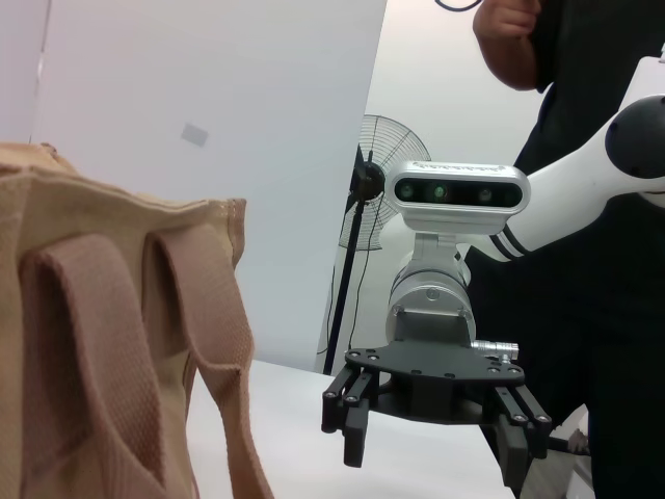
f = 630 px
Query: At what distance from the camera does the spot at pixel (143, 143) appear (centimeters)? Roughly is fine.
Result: 80 cm
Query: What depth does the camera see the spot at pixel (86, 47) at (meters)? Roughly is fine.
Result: 0.79 m
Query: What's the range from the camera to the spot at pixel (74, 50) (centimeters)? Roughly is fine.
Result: 79 cm
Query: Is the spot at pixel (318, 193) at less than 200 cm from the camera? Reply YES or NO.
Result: YES
